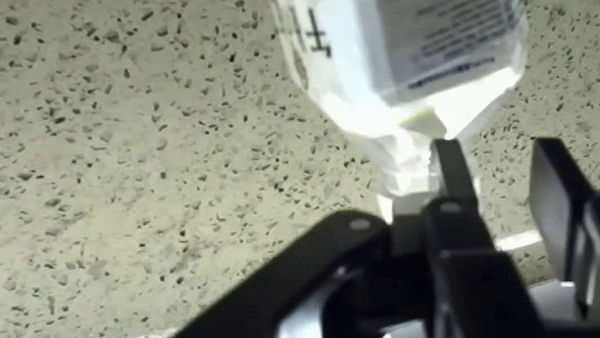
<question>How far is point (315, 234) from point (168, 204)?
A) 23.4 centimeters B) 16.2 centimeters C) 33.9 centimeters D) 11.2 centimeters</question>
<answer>B) 16.2 centimeters</answer>
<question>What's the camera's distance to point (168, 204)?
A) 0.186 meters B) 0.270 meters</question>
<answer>B) 0.270 meters</answer>
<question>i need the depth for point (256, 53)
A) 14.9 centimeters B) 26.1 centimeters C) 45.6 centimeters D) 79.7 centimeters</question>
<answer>B) 26.1 centimeters</answer>
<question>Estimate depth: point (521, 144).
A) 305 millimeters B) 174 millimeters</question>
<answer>A) 305 millimeters</answer>
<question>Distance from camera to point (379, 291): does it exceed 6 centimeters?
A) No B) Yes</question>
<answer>B) Yes</answer>
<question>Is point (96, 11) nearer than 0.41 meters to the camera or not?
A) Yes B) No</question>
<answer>A) Yes</answer>
